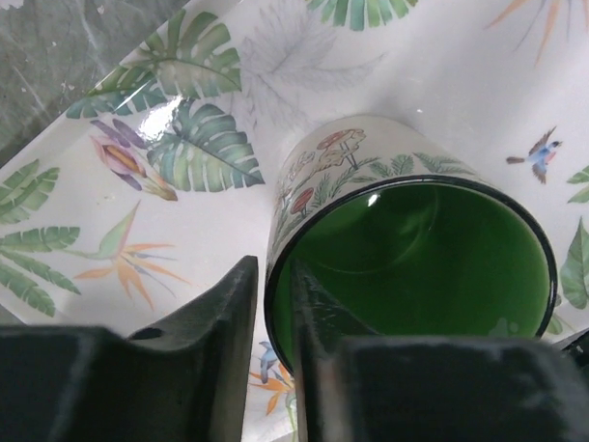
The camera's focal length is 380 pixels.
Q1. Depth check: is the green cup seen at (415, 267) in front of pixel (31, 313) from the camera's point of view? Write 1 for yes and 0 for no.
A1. 1

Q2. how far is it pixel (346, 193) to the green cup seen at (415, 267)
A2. I'd say 120 mm.

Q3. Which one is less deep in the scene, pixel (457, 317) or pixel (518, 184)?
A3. It's pixel (457, 317).

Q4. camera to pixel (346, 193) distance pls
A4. I'd say 118 mm.

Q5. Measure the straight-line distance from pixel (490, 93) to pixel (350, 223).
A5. About 106 mm apart.

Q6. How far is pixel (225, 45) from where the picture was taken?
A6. Depth: 197 mm.

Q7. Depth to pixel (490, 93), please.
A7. Approximately 209 mm.

